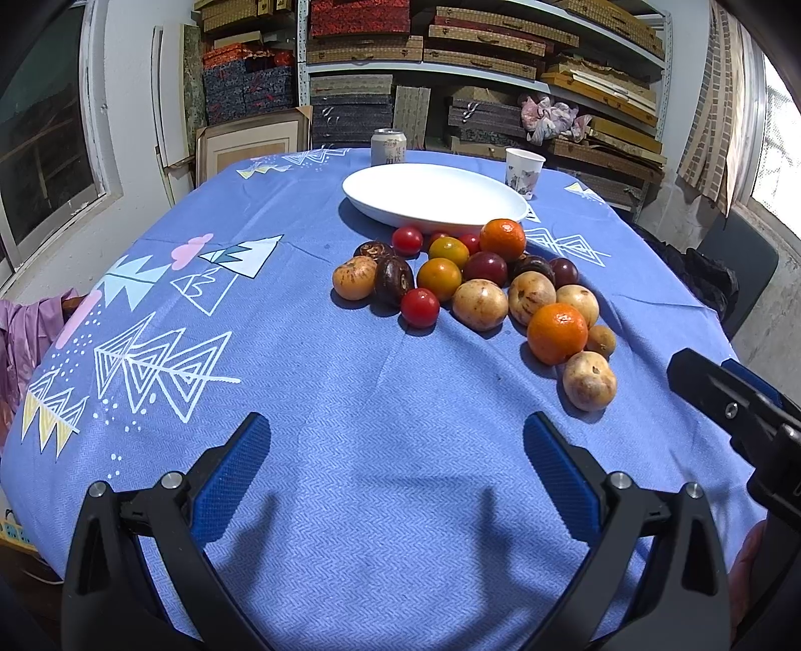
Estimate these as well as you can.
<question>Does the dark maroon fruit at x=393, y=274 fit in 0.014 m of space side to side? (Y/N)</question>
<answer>N</answer>
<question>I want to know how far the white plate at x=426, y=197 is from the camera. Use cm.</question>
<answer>43.1 cm</answer>
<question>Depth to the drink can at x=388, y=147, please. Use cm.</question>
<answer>47.6 cm</answer>
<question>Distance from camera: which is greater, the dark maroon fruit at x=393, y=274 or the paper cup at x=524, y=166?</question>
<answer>the paper cup</answer>
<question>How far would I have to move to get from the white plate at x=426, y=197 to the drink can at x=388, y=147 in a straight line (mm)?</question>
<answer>143 mm</answer>
